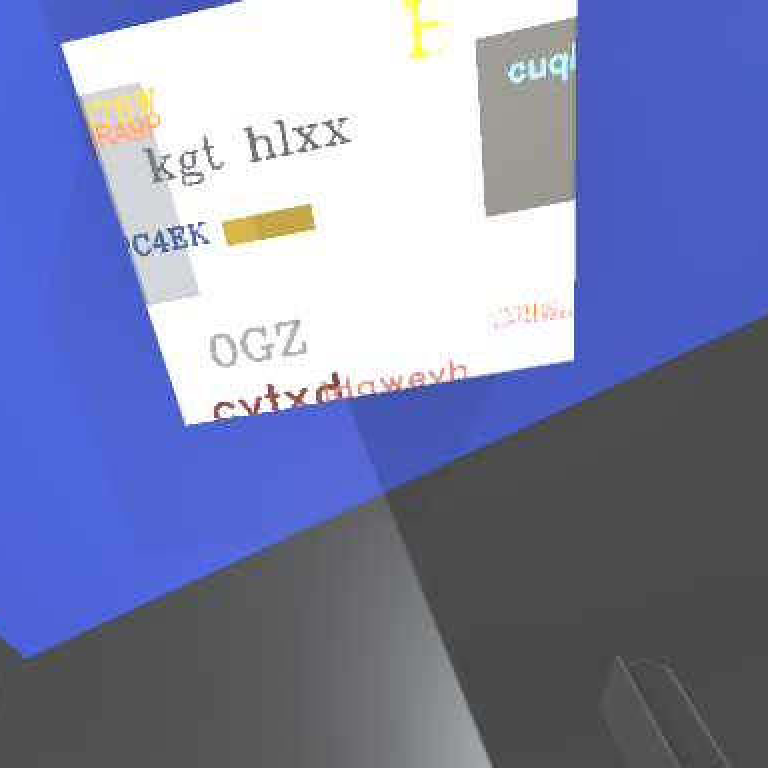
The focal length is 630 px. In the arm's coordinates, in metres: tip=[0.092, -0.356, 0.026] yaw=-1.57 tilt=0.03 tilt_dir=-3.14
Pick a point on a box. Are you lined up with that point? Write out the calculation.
Box: at (343, 191)
Where the gripper would land: (298, 511)
Offset right in the picture ≈ 0.005 m
Offset up in the picture ≈ 0.080 m
Picture right, in the arm's axes = (cos(yaw), sin(yaw)) = (cos(-1.57), sin(-1.57)) = (0.001, -1.000)
Picture up, in the arm's axes = (-sin(yaw), cos(yaw)) = (1.000, 0.001)
Move = offset right × picture right + offset up × picture up = 0.005 × (0.001, -1.000) + 0.080 × (1.000, 0.001) = (0.080, -0.005) m
Goal = tip + move = (0.092, -0.356) + (0.080, -0.005) = (0.172, -0.361) m
Length of the move = √(0.080² + (-0.005)²) = 0.080 m
Lined up (within 0.02 m)? 0.080 ≥ 0.02, so no
